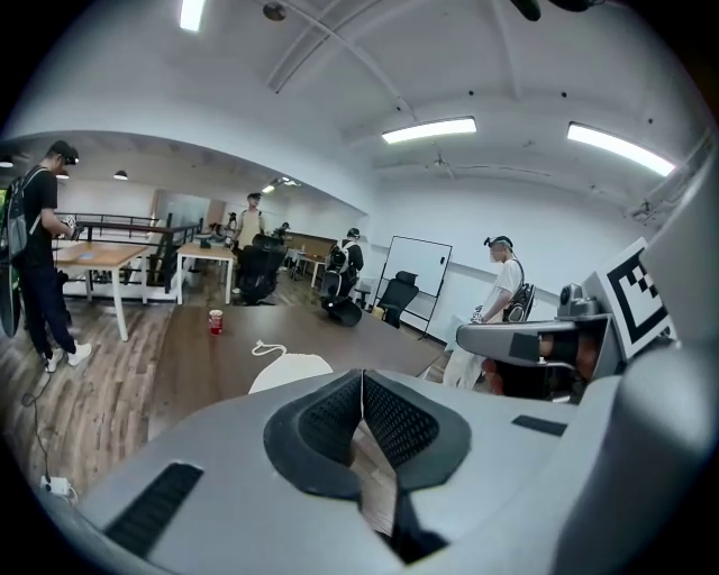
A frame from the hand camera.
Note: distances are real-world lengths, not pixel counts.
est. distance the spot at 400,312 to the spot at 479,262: 1.65 m.
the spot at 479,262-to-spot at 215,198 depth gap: 1.96 m.
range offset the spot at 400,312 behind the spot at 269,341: 1.38 m.
